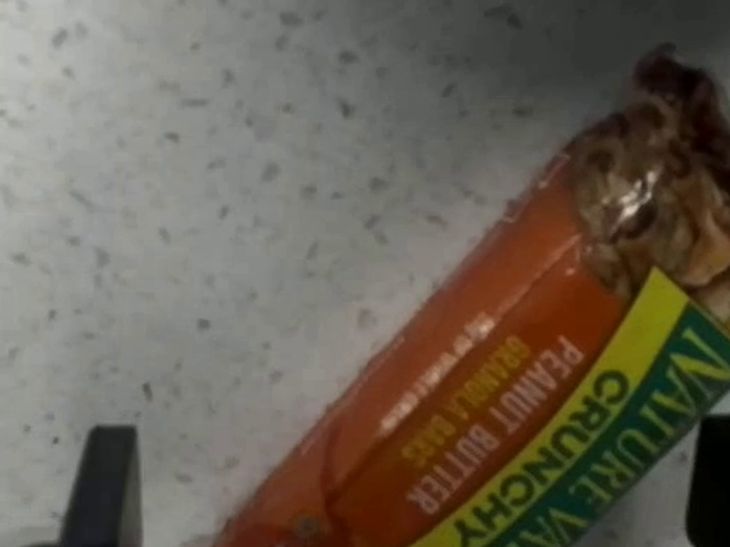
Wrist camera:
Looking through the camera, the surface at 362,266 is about 17.6 centimeters away.
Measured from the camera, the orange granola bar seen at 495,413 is 16.3 centimeters away.
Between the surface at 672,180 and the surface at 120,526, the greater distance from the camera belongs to the surface at 672,180.
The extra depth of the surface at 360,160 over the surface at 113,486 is 4.0 centimeters.
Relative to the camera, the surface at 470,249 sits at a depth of 17.9 centimeters.
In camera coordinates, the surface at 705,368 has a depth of 16.7 centimeters.
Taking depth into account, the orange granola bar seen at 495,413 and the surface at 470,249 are 3.1 centimeters apart.
